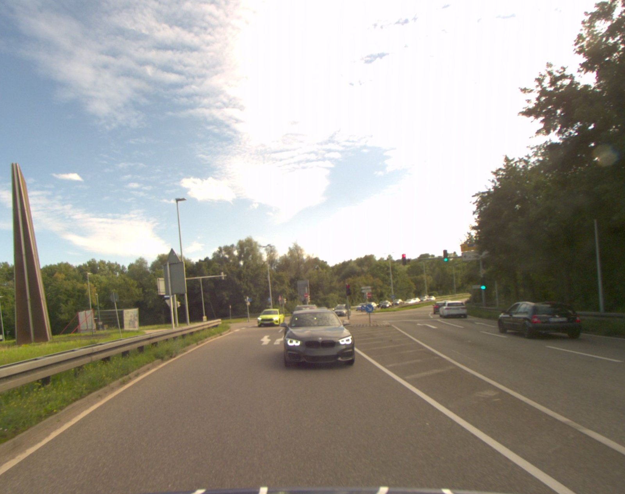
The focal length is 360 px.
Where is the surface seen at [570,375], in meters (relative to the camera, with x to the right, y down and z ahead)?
(5.31, 2.74, 7.89)

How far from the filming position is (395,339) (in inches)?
631

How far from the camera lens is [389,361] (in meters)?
10.1

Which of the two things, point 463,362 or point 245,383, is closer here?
point 245,383

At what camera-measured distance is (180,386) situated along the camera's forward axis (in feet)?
23.3

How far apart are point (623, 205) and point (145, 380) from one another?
16.8 meters

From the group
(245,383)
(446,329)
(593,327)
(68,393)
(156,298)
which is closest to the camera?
(68,393)

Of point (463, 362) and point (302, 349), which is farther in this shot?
point (463, 362)

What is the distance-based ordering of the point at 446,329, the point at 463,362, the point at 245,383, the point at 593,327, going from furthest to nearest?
the point at 446,329, the point at 593,327, the point at 463,362, the point at 245,383

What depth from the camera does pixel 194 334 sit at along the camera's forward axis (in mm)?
18121

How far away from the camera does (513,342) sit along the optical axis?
13917 mm

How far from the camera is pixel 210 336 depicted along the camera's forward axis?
57.3 ft

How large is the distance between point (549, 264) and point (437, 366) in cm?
2183

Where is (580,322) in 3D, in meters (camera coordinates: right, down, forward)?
(8.70, 2.61, 12.86)

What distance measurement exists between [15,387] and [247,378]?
4.55m

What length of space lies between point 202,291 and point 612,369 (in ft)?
243

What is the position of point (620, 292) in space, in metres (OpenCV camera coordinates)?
(16.79, 2.80, 22.12)

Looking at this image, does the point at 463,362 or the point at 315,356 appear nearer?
the point at 315,356

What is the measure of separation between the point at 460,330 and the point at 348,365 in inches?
490

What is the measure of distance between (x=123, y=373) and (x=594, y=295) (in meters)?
27.3

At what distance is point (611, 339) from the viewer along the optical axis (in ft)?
46.9

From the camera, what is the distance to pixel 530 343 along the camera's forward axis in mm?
13671

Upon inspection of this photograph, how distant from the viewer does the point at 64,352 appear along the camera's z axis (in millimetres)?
13346
